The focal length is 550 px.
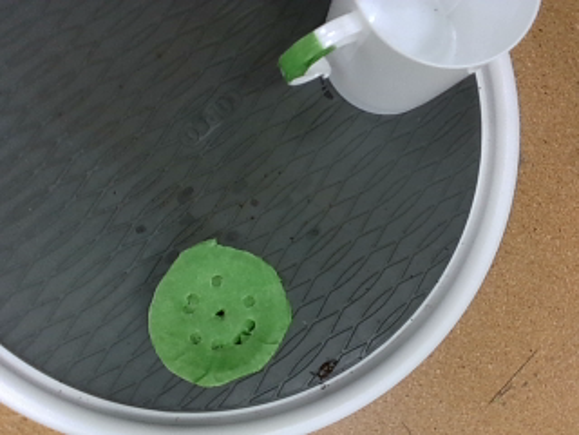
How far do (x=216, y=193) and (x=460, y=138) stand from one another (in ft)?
0.411

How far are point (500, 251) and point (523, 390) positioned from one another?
0.380 feet

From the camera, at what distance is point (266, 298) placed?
218mm

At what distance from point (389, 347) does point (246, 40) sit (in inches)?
6.35

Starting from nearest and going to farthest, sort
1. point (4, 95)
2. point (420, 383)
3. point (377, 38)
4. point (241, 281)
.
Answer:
point (377, 38) → point (241, 281) → point (4, 95) → point (420, 383)

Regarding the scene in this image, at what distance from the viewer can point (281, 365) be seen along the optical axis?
25.4cm

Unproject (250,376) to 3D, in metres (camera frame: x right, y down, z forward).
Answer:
(-0.022, 0.072, 0.251)

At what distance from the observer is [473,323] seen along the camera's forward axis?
0.459 meters

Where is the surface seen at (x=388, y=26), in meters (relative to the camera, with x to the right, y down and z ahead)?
(0.043, -0.091, 0.266)

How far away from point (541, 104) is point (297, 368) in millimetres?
360

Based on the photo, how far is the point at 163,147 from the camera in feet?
0.841

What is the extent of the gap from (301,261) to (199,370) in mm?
74

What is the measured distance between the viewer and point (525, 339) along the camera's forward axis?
1.529 feet

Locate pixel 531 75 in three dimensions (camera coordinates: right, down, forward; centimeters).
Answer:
(20.5, -12.5, 49.1)

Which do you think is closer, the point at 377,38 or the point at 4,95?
the point at 377,38

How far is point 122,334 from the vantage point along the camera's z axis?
0.244 meters

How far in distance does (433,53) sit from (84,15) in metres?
0.163

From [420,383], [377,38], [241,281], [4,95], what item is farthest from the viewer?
[420,383]

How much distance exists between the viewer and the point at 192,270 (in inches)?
8.47

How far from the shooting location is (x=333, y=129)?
0.891 feet

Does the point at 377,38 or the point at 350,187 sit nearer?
the point at 377,38

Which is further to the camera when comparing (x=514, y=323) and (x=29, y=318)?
(x=514, y=323)

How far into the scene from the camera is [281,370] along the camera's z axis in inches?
10.00
